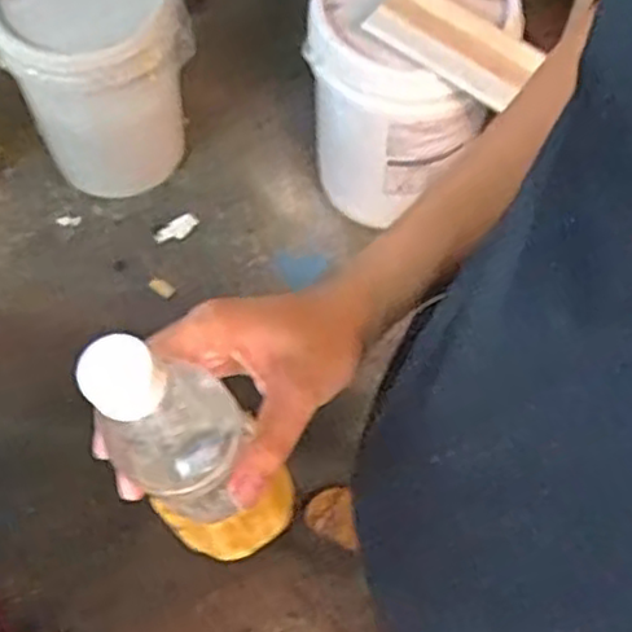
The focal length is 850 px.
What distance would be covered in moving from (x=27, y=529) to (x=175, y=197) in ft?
2.191

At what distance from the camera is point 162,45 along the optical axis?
1425mm

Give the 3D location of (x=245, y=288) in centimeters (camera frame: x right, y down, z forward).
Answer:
(-13.5, -4.9, 162.9)

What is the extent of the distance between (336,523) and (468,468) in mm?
978

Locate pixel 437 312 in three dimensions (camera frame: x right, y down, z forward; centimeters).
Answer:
(5.5, -0.1, 39.3)

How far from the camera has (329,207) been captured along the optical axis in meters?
1.691

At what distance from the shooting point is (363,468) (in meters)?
0.439

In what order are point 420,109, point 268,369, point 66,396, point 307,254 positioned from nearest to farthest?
1. point 268,369
2. point 420,109
3. point 66,396
4. point 307,254

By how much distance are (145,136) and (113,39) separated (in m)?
0.181

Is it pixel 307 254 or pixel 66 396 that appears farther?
pixel 307 254

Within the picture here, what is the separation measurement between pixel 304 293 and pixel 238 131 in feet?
4.346

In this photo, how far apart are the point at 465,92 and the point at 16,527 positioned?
998 millimetres

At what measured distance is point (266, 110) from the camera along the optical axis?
5.687 ft

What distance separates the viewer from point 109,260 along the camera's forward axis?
1616 millimetres

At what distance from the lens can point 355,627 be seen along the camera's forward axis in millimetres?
1316

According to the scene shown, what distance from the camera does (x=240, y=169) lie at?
1.701m

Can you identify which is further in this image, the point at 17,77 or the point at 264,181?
the point at 264,181

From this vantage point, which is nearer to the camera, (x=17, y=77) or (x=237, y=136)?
(x=17, y=77)

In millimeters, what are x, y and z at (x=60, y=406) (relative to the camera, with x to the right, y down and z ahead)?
(-450, 159, 1470)

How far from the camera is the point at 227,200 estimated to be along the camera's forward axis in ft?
5.474

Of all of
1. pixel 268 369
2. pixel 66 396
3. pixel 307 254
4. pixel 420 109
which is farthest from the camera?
pixel 307 254

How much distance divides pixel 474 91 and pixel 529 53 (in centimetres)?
11.5

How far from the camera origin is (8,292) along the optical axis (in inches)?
62.39
